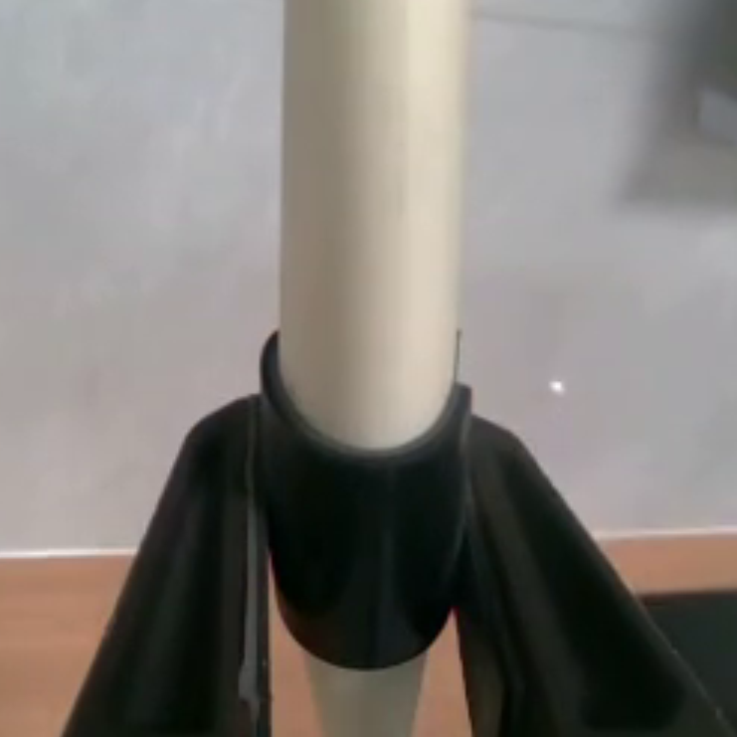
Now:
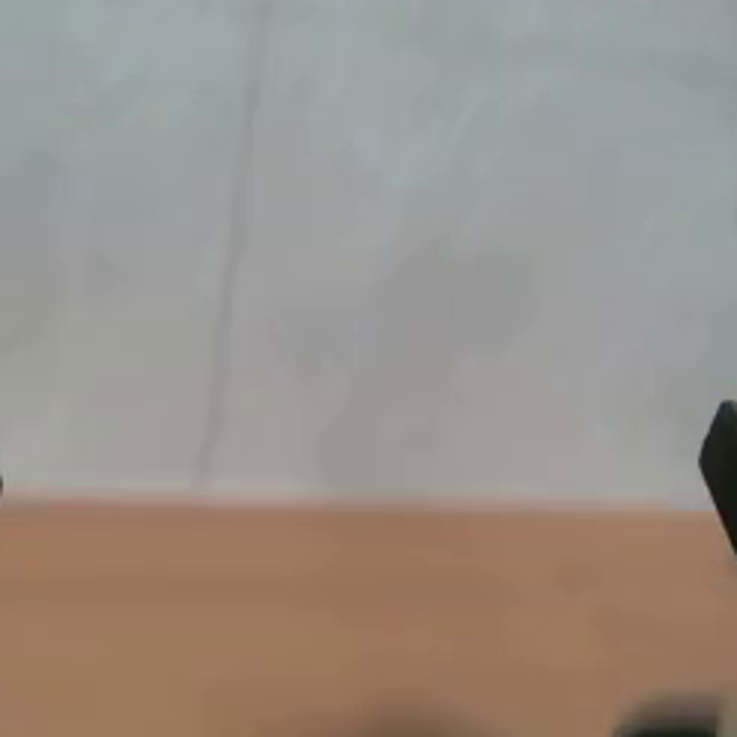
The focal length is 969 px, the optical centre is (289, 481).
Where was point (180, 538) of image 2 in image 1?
out of view
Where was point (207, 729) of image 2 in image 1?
out of view
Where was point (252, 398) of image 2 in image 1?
[27, 440]
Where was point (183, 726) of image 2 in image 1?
out of view
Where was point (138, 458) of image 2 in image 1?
out of view
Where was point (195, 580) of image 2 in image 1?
out of view
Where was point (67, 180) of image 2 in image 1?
out of view
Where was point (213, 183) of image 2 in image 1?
out of view
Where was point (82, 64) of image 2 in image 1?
out of view
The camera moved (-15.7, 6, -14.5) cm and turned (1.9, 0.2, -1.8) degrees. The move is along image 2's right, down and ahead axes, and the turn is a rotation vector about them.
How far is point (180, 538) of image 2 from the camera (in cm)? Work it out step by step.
Match in image 1: out of view, so can't triangulate
Estimated depth ~ 79.7 cm
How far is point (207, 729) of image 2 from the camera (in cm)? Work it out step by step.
Match in image 1: out of view, so can't triangulate
Estimated depth ~ 64.5 cm
